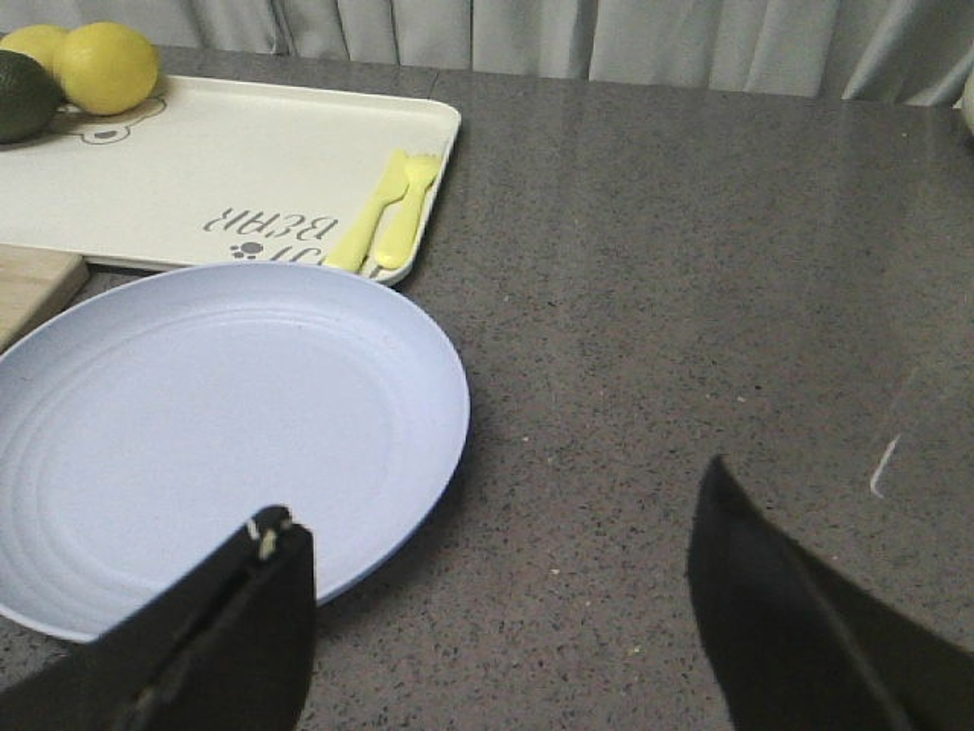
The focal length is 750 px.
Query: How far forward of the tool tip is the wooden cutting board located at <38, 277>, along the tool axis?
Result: Approximately 31.8 cm.
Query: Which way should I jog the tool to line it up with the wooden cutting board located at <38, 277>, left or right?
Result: Left.
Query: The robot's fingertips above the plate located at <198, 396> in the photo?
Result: No.
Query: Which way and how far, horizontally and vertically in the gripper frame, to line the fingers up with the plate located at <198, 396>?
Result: Left 15.0 cm / down 8.7 cm.
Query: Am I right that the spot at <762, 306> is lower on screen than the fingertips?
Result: No.
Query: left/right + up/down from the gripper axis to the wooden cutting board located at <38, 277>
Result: Left 25.8 cm / down 4.3 cm.
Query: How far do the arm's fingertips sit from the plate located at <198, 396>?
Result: Approximately 30.6 cm.
